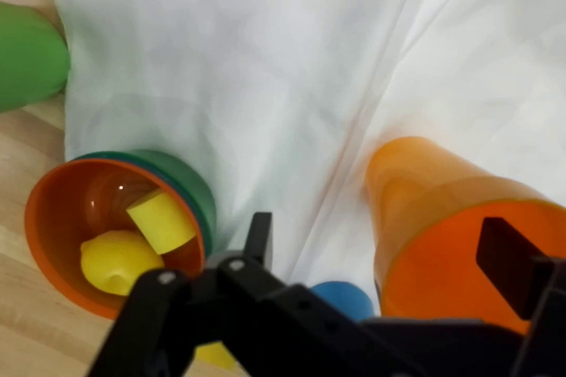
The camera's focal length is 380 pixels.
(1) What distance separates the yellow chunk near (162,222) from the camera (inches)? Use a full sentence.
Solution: The yellow chunk near (162,222) has a depth from the camera of 9.6 in.
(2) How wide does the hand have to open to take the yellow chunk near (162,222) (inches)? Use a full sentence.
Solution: Edge to edge, the yellow chunk near (162,222) spans 1.2 in.
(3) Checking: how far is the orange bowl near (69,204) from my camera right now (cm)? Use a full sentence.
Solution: The distance between the lens and the orange bowl near (69,204) is 27.6 cm.
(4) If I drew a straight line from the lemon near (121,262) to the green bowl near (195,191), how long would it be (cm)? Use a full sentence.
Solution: Going straight from the lemon near (121,262) to the green bowl near (195,191) covers 6.9 cm.
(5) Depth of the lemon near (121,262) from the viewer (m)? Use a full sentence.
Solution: The lemon near (121,262) lies at roughly 0.258 m from the camera.
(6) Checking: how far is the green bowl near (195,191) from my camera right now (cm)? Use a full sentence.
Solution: The green bowl near (195,191) has a depth from the camera of 26.0 cm.
